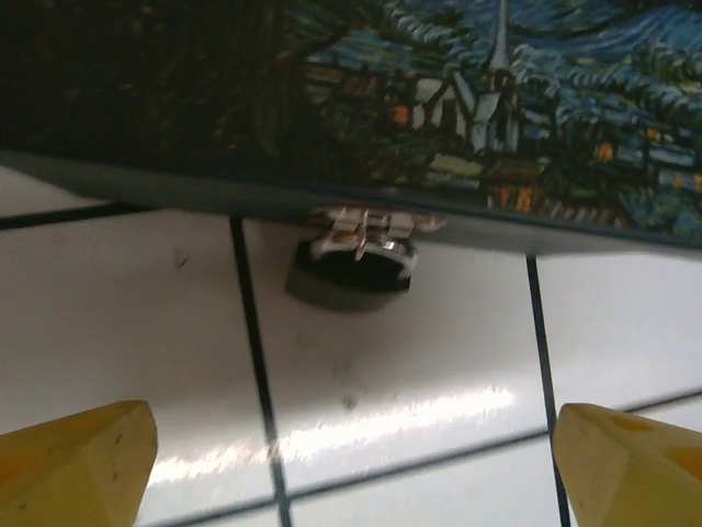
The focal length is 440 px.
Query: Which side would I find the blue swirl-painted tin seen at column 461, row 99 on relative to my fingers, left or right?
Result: Right
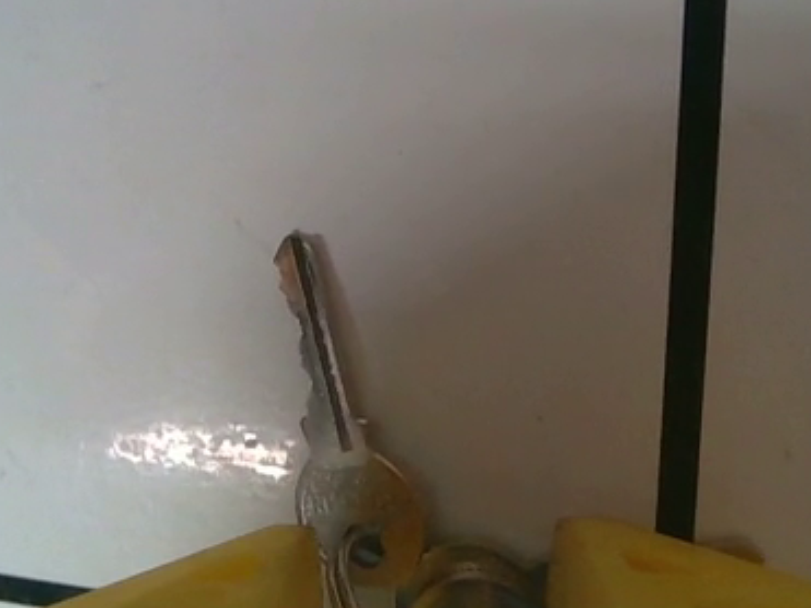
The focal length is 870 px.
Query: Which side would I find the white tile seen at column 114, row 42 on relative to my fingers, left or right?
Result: Left
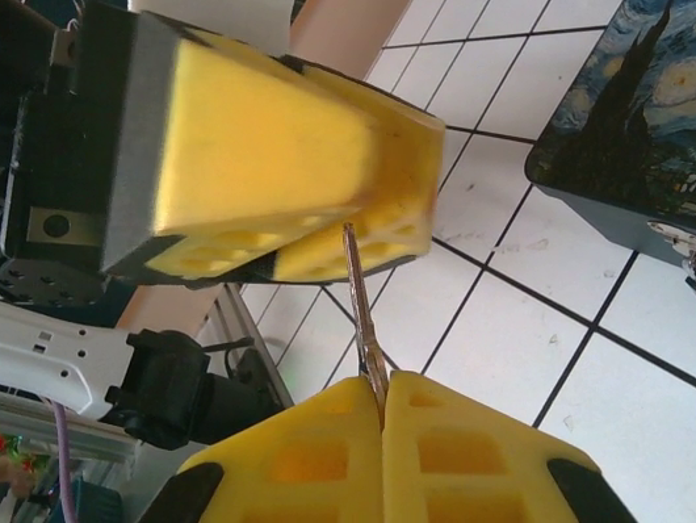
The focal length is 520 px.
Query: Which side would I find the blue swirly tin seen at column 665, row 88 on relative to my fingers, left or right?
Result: Right
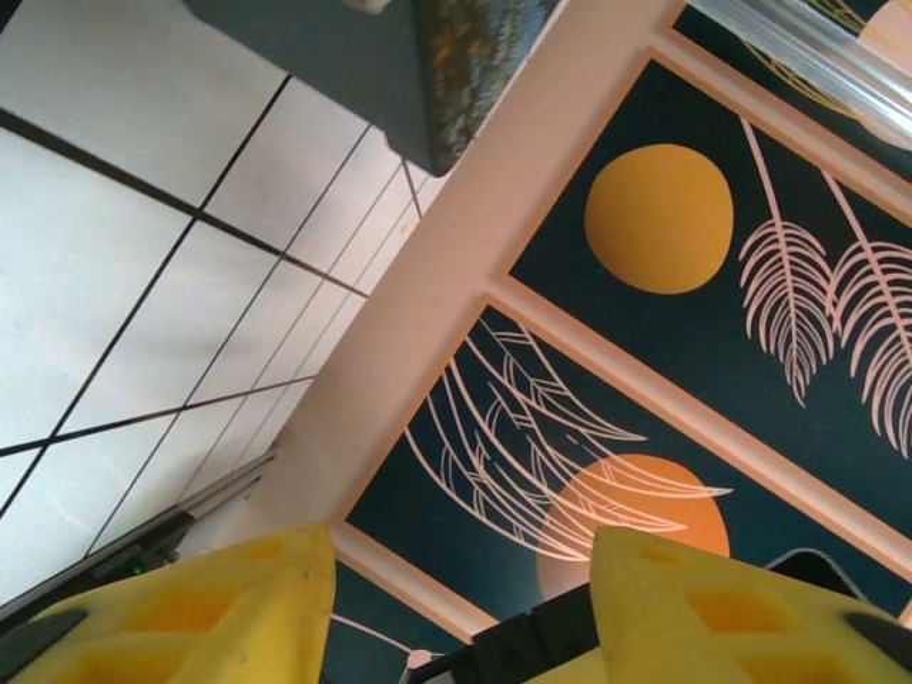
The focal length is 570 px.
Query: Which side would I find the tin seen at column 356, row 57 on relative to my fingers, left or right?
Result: Left
